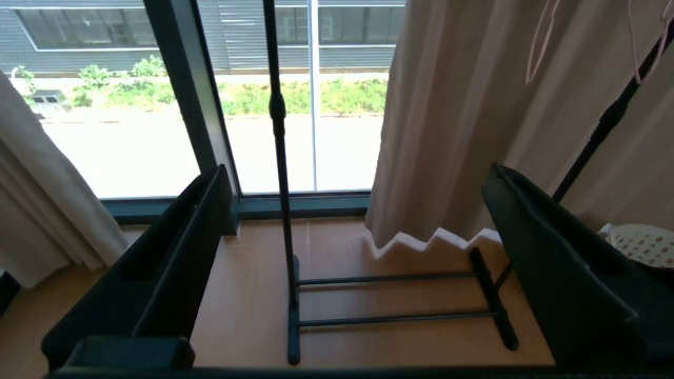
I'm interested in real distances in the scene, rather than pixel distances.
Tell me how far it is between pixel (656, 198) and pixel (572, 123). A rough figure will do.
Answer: 665 millimeters
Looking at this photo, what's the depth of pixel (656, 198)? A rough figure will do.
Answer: 1336 millimeters
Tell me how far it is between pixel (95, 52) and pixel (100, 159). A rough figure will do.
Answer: 458 millimeters
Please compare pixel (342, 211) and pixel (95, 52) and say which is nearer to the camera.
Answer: pixel (95, 52)
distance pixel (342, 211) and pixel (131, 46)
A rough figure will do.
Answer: 969 millimeters
